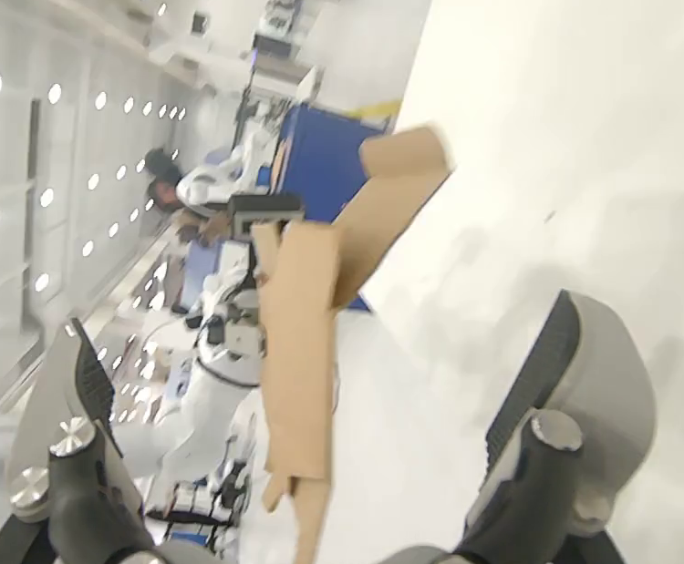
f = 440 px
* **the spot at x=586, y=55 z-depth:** 38.2 centimeters.
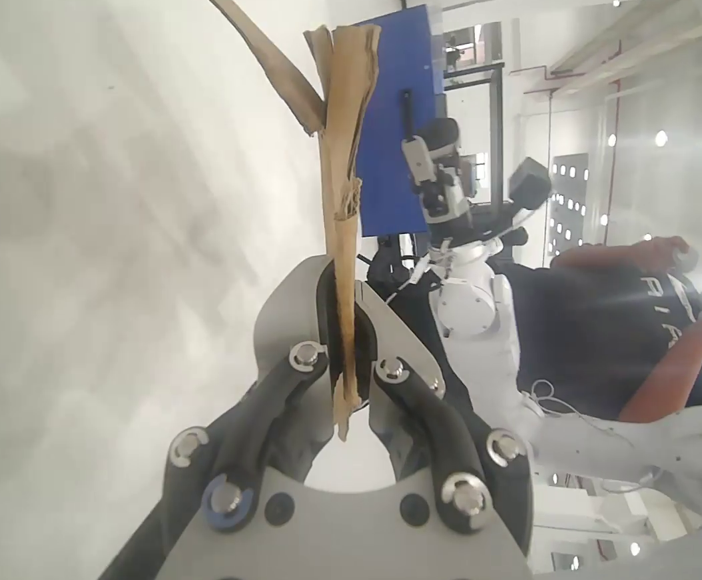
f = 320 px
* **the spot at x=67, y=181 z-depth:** 14.8 centimeters.
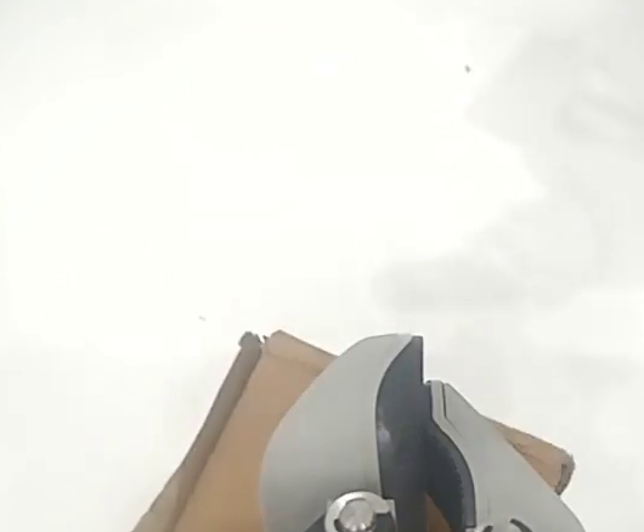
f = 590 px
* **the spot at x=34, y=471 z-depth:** 22.9 centimeters.
